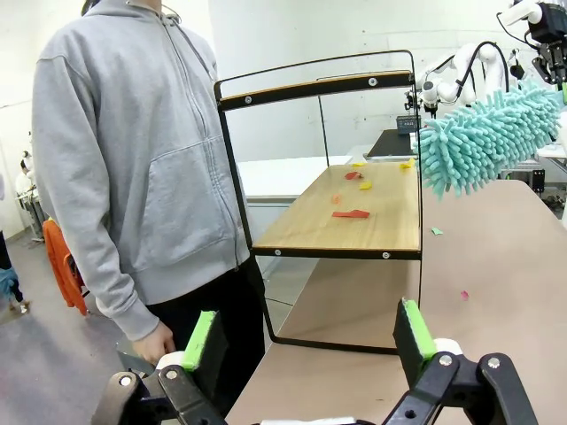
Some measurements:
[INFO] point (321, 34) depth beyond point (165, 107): 2730 millimeters.
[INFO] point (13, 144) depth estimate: 3729 millimeters.
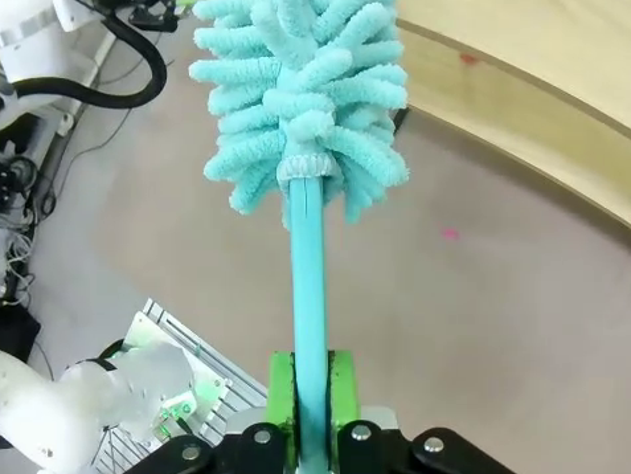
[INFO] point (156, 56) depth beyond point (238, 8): 420 millimeters.
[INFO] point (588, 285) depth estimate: 529 millimeters.
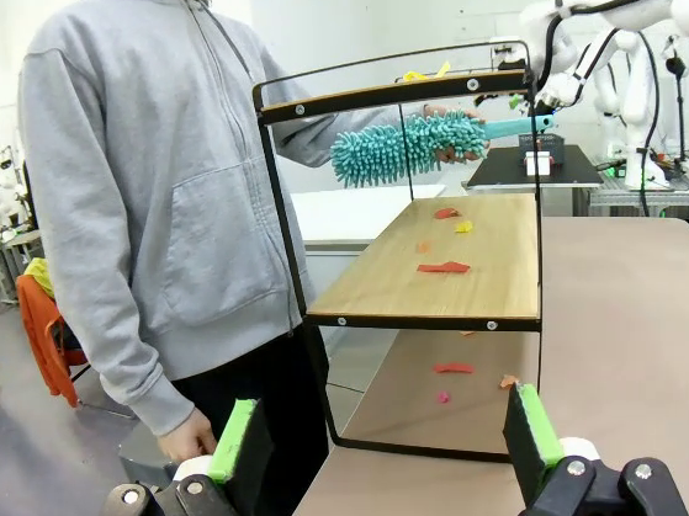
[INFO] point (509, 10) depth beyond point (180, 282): 2464 millimeters.
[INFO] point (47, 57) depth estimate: 383 millimeters.
